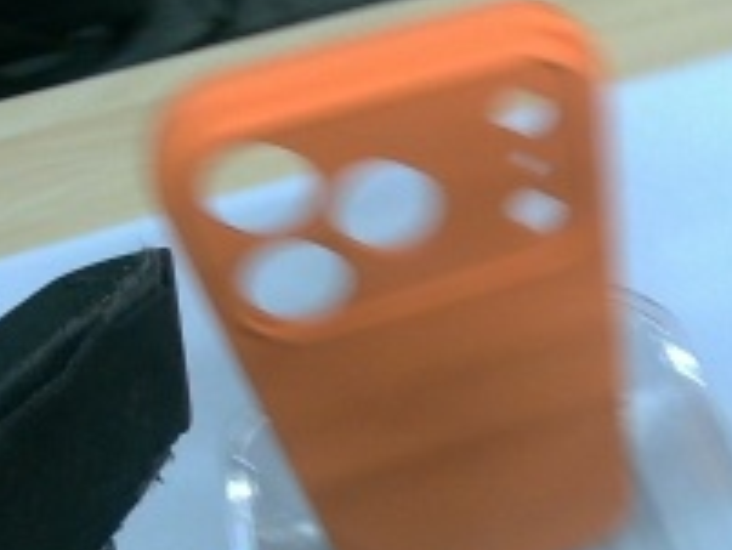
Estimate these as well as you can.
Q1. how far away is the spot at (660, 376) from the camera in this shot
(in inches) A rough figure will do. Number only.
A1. 9

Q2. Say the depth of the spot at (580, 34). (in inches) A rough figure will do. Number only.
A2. 5

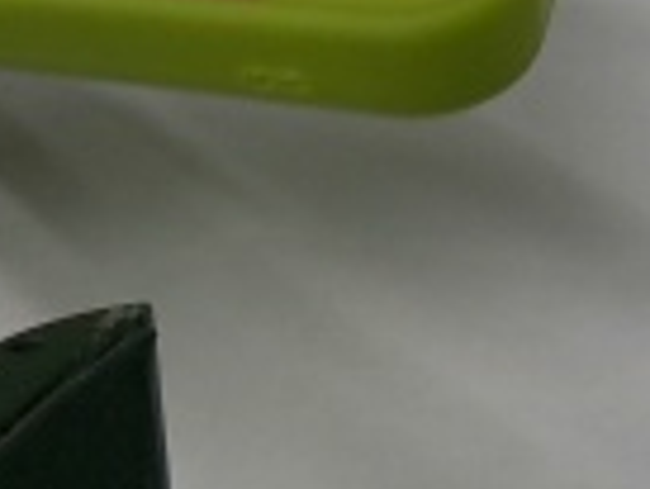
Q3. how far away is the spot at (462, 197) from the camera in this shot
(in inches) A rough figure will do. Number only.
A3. 8

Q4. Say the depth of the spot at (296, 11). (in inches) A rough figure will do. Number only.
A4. 5

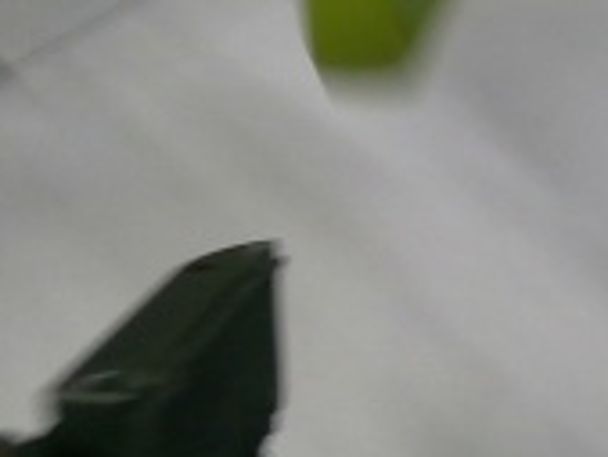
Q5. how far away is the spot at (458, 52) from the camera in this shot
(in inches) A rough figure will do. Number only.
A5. 10

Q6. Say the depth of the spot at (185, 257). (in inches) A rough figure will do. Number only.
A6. 9

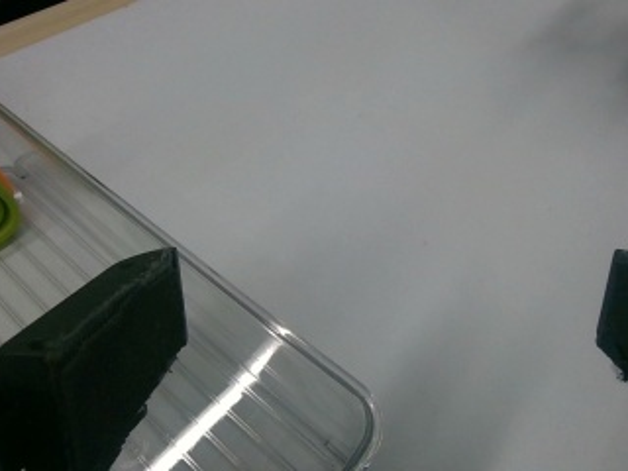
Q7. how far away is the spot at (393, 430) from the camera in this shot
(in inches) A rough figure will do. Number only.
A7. 6

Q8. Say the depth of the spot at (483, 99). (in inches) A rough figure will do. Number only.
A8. 11

